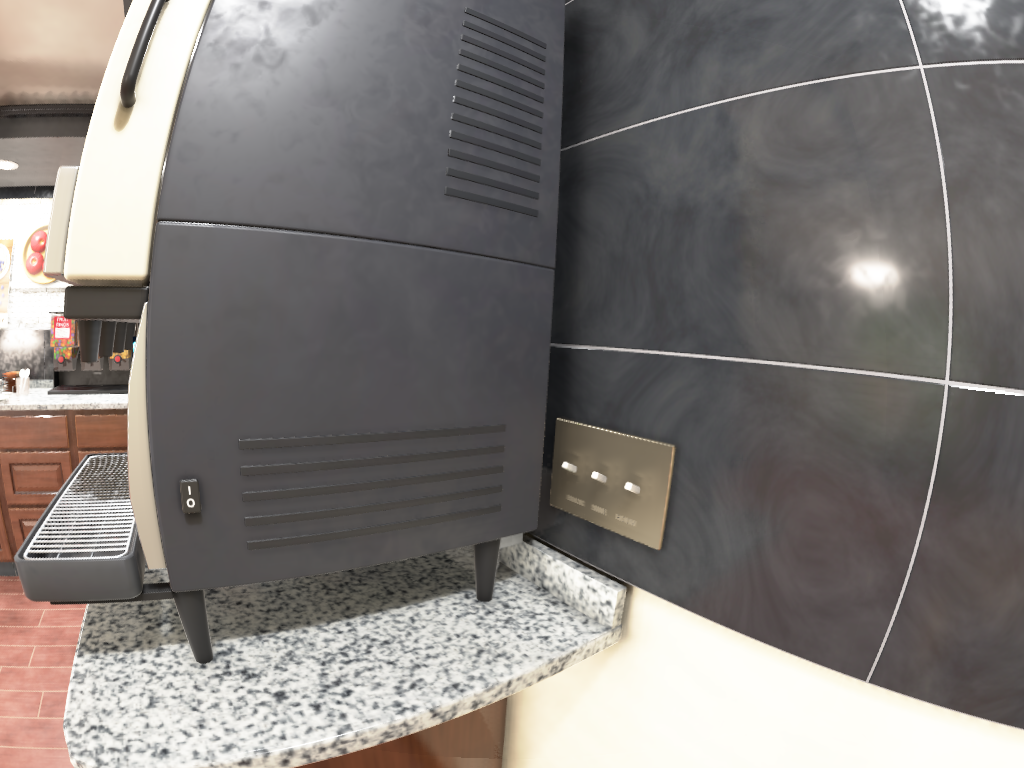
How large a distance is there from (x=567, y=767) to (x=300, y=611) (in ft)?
1.730

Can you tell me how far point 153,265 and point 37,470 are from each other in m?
2.303

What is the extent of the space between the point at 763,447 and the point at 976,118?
373mm

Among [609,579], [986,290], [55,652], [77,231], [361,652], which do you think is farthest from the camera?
[55,652]

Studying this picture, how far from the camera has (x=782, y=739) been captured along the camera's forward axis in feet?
1.180

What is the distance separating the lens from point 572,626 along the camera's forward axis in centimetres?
54.3

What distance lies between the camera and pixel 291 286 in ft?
1.297

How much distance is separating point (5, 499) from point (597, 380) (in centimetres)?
272.7

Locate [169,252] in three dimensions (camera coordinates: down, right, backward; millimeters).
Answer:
(-112, -291, -322)

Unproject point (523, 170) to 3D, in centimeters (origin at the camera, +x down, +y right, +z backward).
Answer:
(-25.6, 1.4, -53.4)

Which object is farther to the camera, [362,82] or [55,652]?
[55,652]

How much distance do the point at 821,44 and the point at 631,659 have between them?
748mm

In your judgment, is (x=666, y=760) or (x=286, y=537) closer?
(x=286, y=537)

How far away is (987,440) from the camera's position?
23.8 cm

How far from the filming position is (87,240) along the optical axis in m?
0.273

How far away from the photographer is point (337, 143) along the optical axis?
399mm

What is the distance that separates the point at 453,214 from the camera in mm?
488

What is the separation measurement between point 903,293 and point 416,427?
482mm

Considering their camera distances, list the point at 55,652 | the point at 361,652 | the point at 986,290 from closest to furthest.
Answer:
the point at 986,290
the point at 361,652
the point at 55,652

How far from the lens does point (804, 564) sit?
36.7 centimetres

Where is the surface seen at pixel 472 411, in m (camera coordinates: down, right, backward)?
(0.031, -0.044, -0.531)

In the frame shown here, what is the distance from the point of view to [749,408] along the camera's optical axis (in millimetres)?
423
